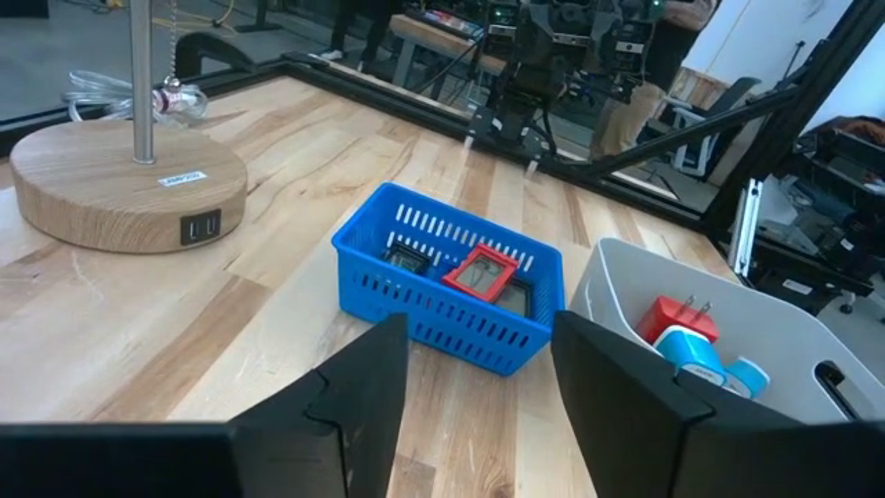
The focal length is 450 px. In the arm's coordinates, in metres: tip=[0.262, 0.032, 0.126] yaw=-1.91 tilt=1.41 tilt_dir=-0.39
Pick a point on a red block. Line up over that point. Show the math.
Red block: pixel (668, 313)
Spot straight below the gripper: below the image
Gap right in the image: about 0.190 m
Gap up in the image: about 0.185 m
Image right, in the arm's axes = (cos(yaw), sin(yaw)) = (cos(-1.91), sin(-1.91)) = (-0.333, -0.943)
Image up, in the arm's axes = (-sin(yaw), cos(yaw)) = (0.943, -0.333)
Move = gap right * image right + gap up * image up = 0.190 * (-0.333, -0.943) + 0.185 * (0.943, -0.333) = (0.111, -0.241) m
Goal = tip + move = (0.262, 0.032) + (0.111, -0.241) = (0.373, -0.209) m
Distance to move = sqrt(0.111^2 + (-0.241)^2) = 0.265 m
Lined up already (within 0.02 m)? 0.265 >= 0.02, so no
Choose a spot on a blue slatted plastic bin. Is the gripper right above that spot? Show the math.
Blue slatted plastic bin: pixel (472, 329)
Spot straight below the gripper: below the image
Gap right in the image: about 0.040 m
Gap up in the image: about 0.137 m
Image right, in the arm's axes = (cos(yaw), sin(yaw)) = (cos(-1.91), sin(-1.91)) = (-0.333, -0.943)
Image up, in the arm's axes = (-sin(yaw), cos(yaw)) = (0.943, -0.333)
Move = gap right * image right + gap up * image up = 0.040 * (-0.333, -0.943) + 0.137 * (0.943, -0.333) = (0.116, -0.083) m
Goal = tip + move = (0.262, 0.032) + (0.116, -0.083) = (0.378, -0.051) m
Distance to move = sqrt(0.116^2 + (-0.083)^2) = 0.143 m
Lined up (within 0.02 m)? 0.143 >= 0.02, so no
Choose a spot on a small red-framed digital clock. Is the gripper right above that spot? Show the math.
Small red-framed digital clock: pixel (480, 277)
Spot straight below the gripper: below the image
Gap right in the image: about 0.044 m
Gap up in the image: about 0.182 m
Image right, in the arm's axes = (cos(yaw), sin(yaw)) = (cos(-1.91), sin(-1.91)) = (-0.333, -0.943)
Image up, in the arm's axes = (-sin(yaw), cos(yaw)) = (0.943, -0.333)
Move = gap right * image right + gap up * image up = 0.044 * (-0.333, -0.943) + 0.182 * (0.943, -0.333) = (0.157, -0.102) m
Goal = tip + move = (0.262, 0.032) + (0.157, -0.102) = (0.419, -0.070) m
Distance to move = sqrt(0.157^2 + (-0.102)^2) = 0.187 m
Lined up (within 0.02 m)? 0.187 >= 0.02, so no
